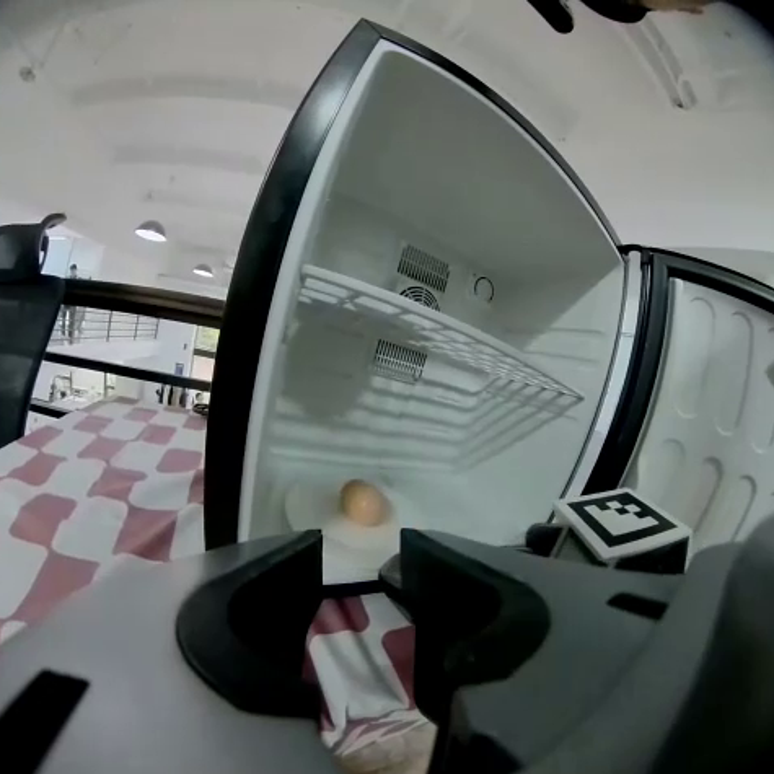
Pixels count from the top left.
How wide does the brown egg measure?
4.6 cm, roughly.
